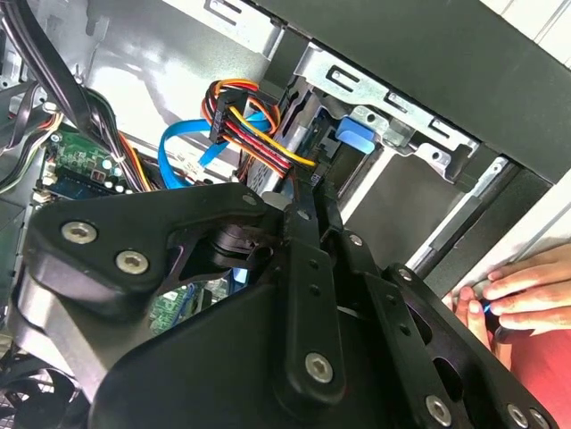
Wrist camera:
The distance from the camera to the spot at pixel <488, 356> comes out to 9.5 cm.
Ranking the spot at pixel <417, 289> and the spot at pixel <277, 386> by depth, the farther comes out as the spot at pixel <417, 289>.
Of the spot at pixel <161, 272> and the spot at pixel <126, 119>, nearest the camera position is the spot at pixel <161, 272>.
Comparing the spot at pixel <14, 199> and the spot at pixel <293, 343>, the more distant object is the spot at pixel <14, 199>.
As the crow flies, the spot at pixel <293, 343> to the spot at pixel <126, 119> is 28.5 cm.
